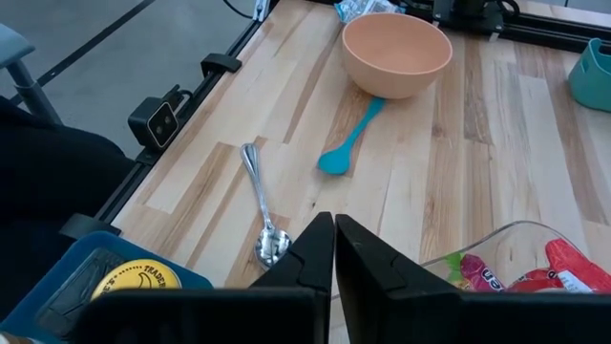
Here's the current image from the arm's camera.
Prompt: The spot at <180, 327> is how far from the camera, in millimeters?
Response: The camera is 35 mm from the spot at <180, 327>.

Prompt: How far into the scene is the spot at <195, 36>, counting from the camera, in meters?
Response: About 2.045 m.

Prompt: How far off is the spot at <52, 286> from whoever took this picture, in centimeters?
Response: 21.4 cm.

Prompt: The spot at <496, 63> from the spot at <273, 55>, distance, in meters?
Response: About 0.383 m.

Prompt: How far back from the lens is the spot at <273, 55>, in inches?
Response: About 20.2 in from the camera.

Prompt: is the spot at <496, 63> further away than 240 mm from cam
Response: yes

